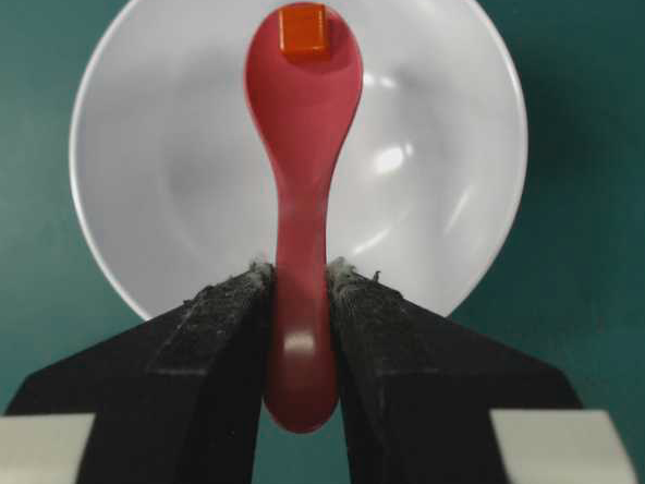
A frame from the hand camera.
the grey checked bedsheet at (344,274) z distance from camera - can't see any grey checked bedsheet
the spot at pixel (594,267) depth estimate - 29 cm
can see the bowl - true
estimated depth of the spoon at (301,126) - 17 cm
